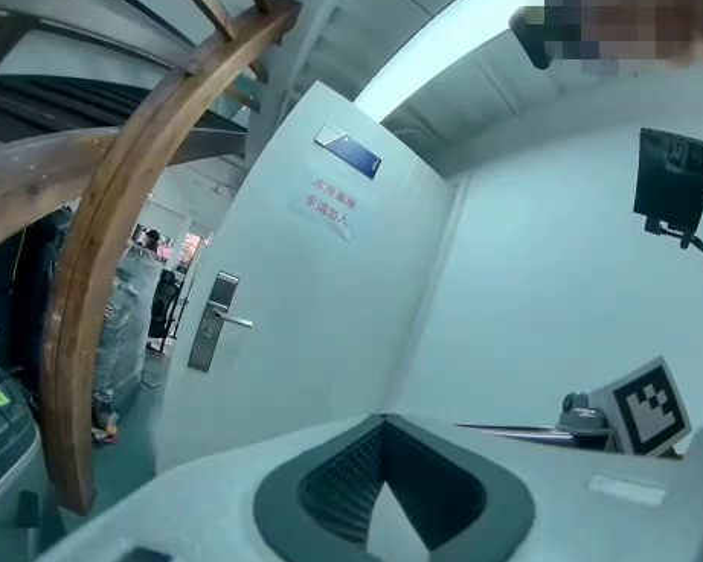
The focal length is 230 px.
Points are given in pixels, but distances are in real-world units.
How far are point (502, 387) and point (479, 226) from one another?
68.5 cm

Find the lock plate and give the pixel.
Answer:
(208, 320)

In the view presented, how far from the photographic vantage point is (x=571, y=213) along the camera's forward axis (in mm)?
595

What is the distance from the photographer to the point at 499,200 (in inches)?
34.76

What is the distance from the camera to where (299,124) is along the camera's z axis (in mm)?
803

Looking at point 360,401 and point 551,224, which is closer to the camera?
point 551,224

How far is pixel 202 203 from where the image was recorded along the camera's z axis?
133.68 inches

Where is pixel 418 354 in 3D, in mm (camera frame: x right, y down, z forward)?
(287, 314, 926)

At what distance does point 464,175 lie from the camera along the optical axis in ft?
3.696

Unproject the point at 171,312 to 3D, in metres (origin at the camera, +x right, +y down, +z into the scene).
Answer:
(-2.342, 0.359, 2.609)

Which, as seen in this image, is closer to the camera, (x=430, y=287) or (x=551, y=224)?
(x=551, y=224)

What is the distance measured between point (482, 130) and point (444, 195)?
1.887ft

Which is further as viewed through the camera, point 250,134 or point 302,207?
point 250,134

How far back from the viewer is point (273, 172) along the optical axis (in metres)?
0.775

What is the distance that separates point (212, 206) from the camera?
11.397 feet

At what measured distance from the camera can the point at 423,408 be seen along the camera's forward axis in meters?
0.788

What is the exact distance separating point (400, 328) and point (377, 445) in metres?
0.938

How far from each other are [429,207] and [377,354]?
2.404 feet
